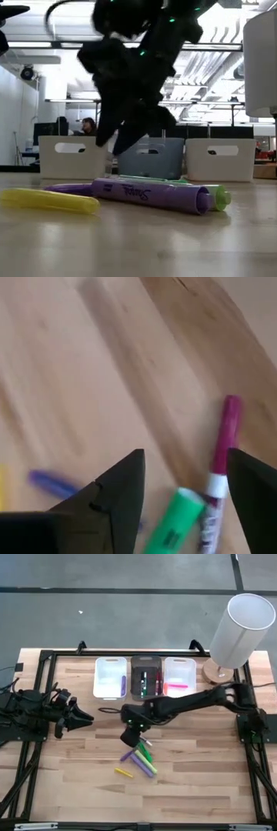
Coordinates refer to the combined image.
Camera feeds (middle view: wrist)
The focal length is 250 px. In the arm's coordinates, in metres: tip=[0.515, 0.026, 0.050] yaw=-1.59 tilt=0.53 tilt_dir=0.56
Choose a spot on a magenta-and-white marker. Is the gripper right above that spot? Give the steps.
Magenta-and-white marker: at (220, 454)
Spot straight below the gripper: (205, 451)
Gap right in the image ≈ 0.010 m
Gap up in the image ≈ -0.002 m
Image right, in the arm's axes = (cos(yaw), sin(yaw)) = (cos(-1.59), sin(-1.59)) = (-0.019, -1.000)
Image up, in the arm's axes = (-sin(yaw), cos(yaw)) = (1.000, -0.019)
Move = gap right × image right + gap up × image up = 0.010 × (-0.019, -1.000) + (-0.002) × (1.000, -0.019) = (-0.002, -0.010) m
Goal = tip + move = (0.515, 0.026) + (-0.002, -0.010) = (0.513, 0.016) m
Distance to move = √((-0.002)² + (-0.010)²) = 0.010 m
Lined up (within 0.02 m)? 0.010 < 0.02, so yes
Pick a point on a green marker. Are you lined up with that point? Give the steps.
Green marker: at (175, 515)
Spot straight below the gripper: (205, 451)
Gap right in the image ≈ -0.016 m
Gap up in the image ≈ -0.038 m
Image right, in the arm's axes = (cos(yaw), sin(yaw)) = (cos(-1.59), sin(-1.59)) = (-0.019, -1.000)
Image up, in the arm's axes = (-sin(yaw), cos(yaw)) = (1.000, -0.019)
Move = gap right × image right + gap up × image up = -0.016 × (-0.019, -1.000) + (-0.038) × (1.000, -0.019) = (-0.038, 0.017) m
Goal = tip + move = (0.515, 0.026) + (-0.038, 0.017) = (0.477, 0.043) m
Distance to move = √((-0.038)² + 0.017²) = 0.042 m
Lined up (within 0.02 m)? 0.042 ≥ 0.02, so no
